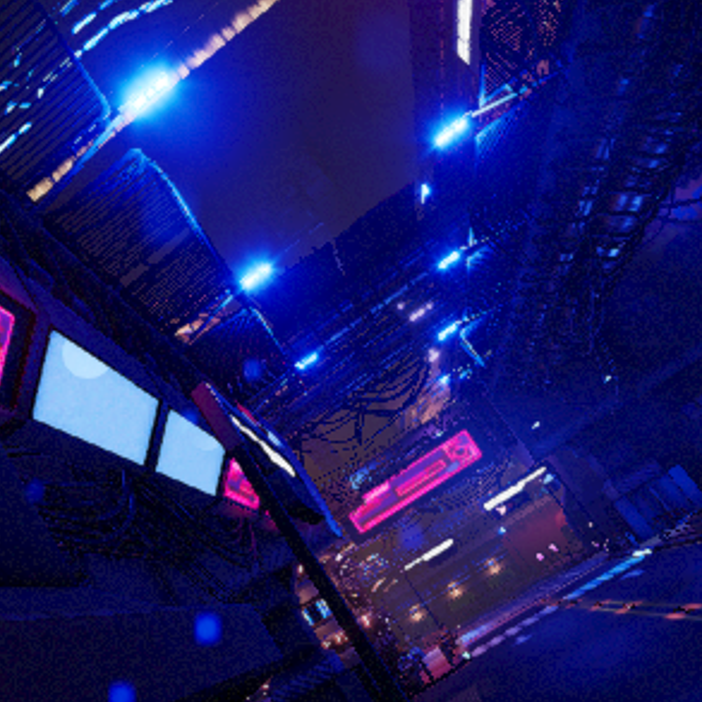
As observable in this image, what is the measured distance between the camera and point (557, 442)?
4920cm

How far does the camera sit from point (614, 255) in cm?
3180

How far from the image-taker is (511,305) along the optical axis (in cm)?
3641

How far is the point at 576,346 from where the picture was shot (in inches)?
1681

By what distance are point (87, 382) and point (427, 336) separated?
28.6 meters

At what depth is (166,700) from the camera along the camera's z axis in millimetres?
2614

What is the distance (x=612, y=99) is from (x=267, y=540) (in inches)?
686

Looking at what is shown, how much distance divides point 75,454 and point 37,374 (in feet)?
7.02

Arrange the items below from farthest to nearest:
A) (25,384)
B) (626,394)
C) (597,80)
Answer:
(626,394) → (597,80) → (25,384)

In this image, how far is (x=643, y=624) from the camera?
2243 cm

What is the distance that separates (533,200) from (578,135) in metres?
3.88

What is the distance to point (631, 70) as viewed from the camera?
2149cm

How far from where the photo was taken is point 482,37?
1819cm

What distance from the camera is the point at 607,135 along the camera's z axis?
22.8 metres

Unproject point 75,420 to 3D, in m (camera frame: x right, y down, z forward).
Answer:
(-4.42, 1.09, 11.76)

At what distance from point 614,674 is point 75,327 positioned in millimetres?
14445

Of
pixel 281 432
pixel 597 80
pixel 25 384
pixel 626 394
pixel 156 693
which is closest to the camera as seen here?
pixel 156 693

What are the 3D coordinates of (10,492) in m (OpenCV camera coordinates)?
(-2.04, 0.83, 4.27)

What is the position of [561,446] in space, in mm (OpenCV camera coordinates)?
(12569, 6418, 50806)

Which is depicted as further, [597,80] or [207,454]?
[597,80]

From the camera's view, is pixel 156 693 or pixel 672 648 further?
pixel 672 648

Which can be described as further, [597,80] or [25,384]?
[597,80]

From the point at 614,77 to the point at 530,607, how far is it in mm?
36392
